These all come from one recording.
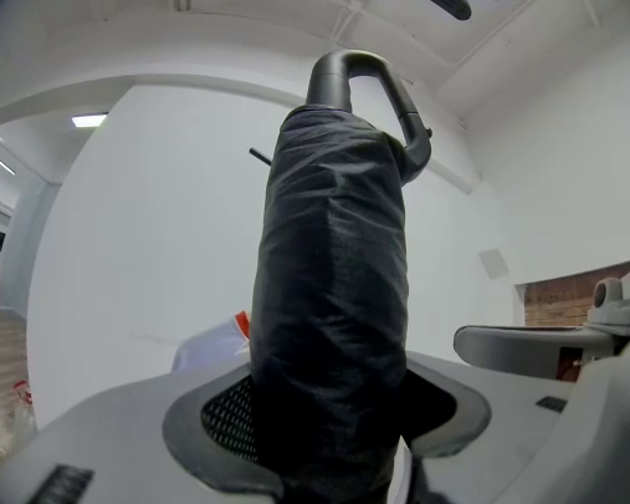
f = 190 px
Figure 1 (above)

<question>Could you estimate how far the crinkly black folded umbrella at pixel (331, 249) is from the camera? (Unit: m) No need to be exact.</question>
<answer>It's about 0.06 m away.</answer>
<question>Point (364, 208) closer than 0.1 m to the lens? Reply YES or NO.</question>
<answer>YES.</answer>
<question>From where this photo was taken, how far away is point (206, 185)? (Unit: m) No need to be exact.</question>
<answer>Looks like 0.63 m.</answer>
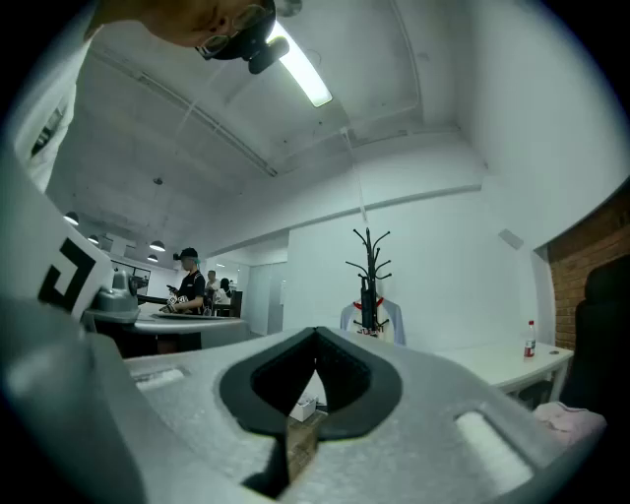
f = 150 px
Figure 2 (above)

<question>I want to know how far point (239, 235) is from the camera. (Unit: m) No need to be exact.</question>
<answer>Point (239, 235) sits about 2.91 m away.</answer>
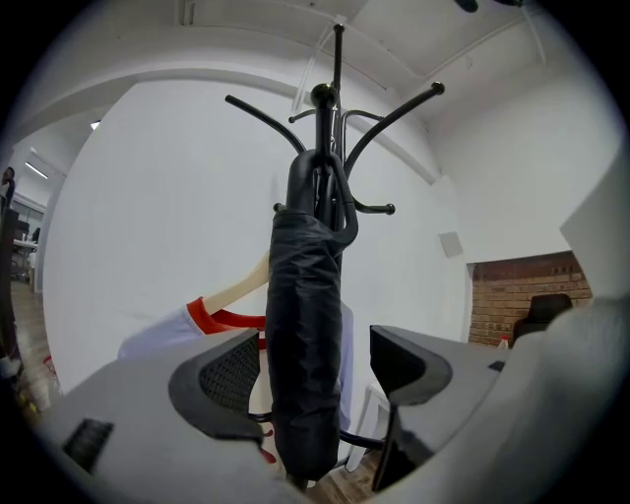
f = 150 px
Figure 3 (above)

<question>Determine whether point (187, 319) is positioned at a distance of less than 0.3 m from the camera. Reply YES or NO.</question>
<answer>YES.</answer>
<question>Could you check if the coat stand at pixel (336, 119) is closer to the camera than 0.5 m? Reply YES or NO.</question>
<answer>YES.</answer>
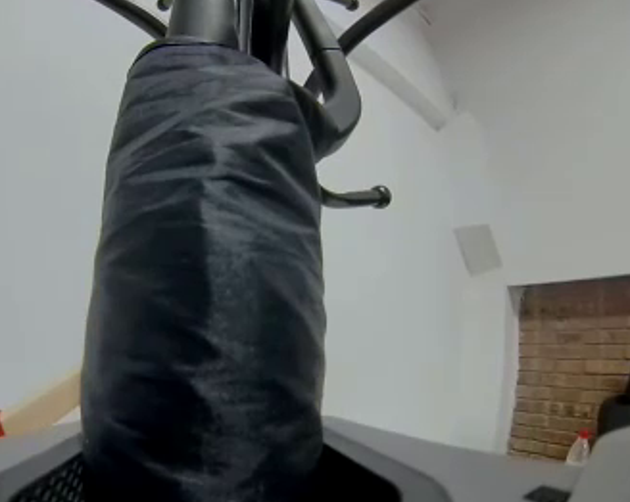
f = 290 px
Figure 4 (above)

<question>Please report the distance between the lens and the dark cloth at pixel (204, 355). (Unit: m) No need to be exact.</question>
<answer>I'd say 0.06 m.</answer>
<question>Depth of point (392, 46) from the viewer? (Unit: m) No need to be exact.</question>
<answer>Roughly 1.17 m from the viewpoint.</answer>
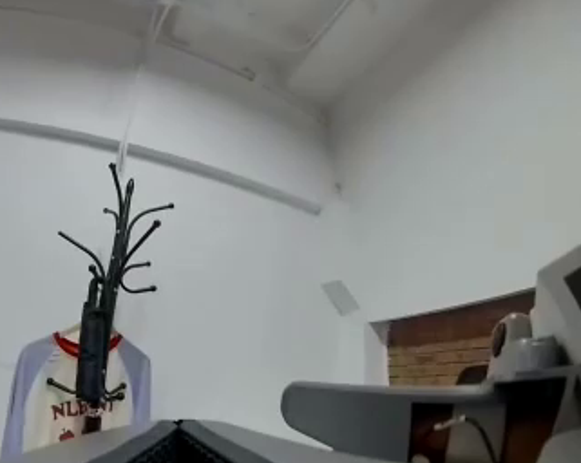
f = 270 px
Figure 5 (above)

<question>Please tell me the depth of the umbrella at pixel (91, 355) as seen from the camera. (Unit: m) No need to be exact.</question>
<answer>Looks like 0.52 m.</answer>
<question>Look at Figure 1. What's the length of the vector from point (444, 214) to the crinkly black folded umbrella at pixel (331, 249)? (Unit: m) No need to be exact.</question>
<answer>Estimated: 1.24 m.</answer>
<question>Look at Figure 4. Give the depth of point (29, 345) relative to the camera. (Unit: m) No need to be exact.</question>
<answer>Roughly 0.25 m.</answer>
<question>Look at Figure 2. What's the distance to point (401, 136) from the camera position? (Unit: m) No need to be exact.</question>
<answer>Close to 1.57 m.</answer>
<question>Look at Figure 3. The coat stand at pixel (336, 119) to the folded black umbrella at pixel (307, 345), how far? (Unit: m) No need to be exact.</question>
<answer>Estimated: 0.33 m.</answer>
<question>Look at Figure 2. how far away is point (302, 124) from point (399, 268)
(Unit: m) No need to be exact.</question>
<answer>It's about 2.42 m.</answer>
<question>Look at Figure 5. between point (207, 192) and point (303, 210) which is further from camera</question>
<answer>Point (303, 210), by depth.</answer>
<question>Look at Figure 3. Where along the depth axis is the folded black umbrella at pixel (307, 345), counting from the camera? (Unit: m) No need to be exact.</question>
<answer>Somewhere near 0.09 m.</answer>
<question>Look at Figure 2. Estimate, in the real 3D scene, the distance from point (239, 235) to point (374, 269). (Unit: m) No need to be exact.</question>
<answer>Roughly 2.78 m in a straight line.</answer>
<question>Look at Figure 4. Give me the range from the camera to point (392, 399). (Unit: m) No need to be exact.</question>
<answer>Roughly 0.80 m.</answer>
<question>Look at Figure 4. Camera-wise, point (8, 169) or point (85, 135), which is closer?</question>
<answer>Pretty sure it's point (8, 169).</answer>
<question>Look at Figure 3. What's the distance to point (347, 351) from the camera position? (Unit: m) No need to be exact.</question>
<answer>The camera is 0.34 m from point (347, 351).</answer>
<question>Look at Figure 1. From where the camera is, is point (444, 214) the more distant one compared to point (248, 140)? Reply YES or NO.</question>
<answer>YES.</answer>
